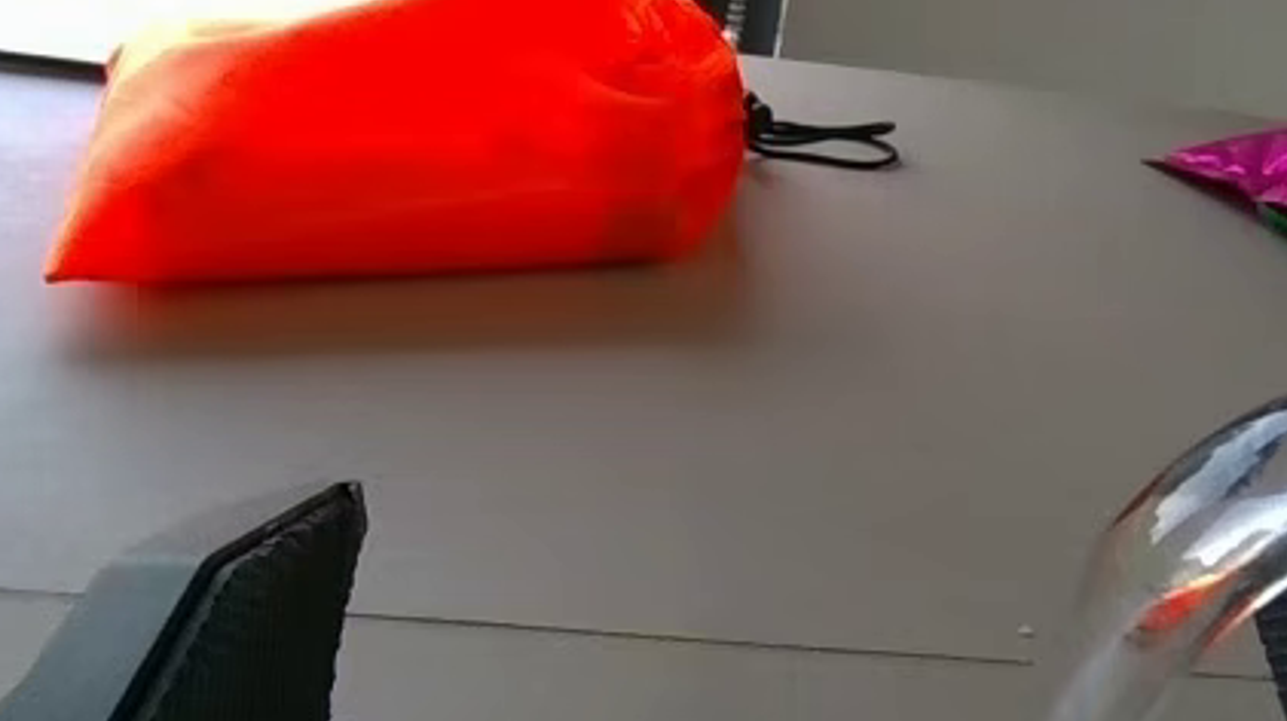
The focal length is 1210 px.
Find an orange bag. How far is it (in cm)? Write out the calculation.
Pixel: (530, 114)
Endpoints: (91, 138), (741, 102)
Size in pixels = sqrt((741 - 91)^2 + (138 - 102)^2) = 651 px
Physical size ≈ 15.9 cm
Distance = focal length * physical size / size in pixels = 1210 * 15.9 / 651 = 29.6 cm
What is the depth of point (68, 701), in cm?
6.5
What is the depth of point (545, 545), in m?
0.208
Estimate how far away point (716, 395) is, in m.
0.262
